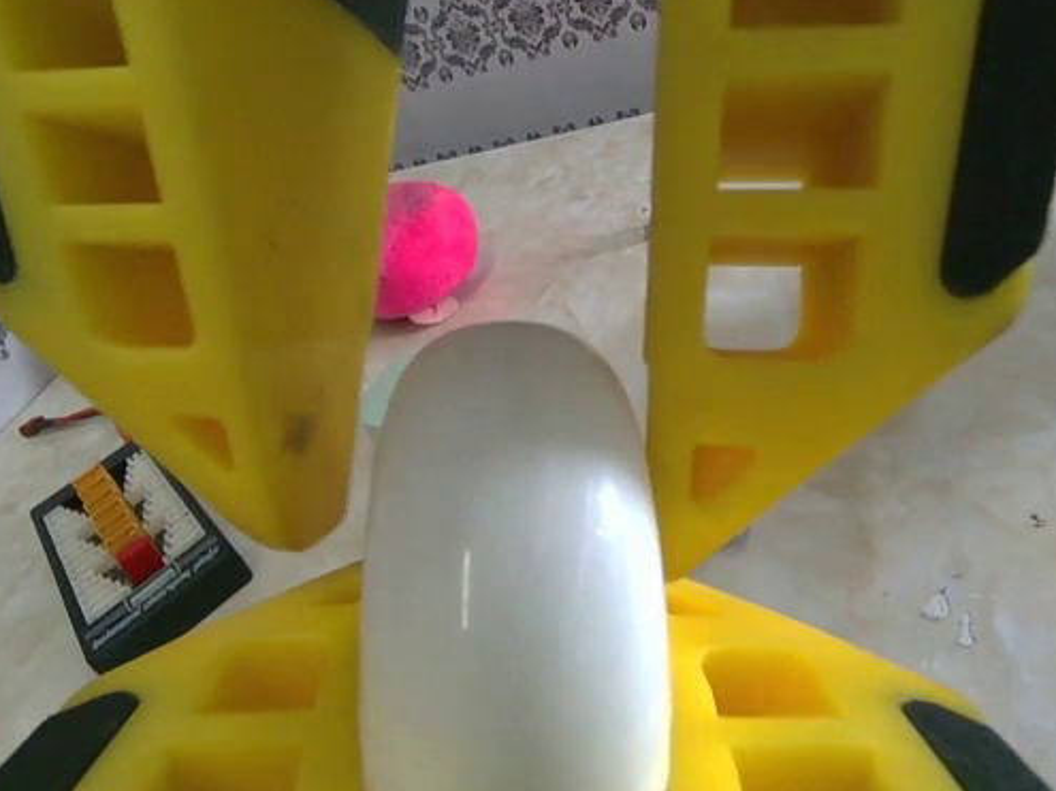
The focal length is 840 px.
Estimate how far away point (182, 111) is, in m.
0.064
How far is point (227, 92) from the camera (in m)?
0.070
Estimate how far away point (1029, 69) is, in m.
0.052
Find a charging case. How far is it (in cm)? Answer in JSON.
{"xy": [515, 576], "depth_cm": 5.1}
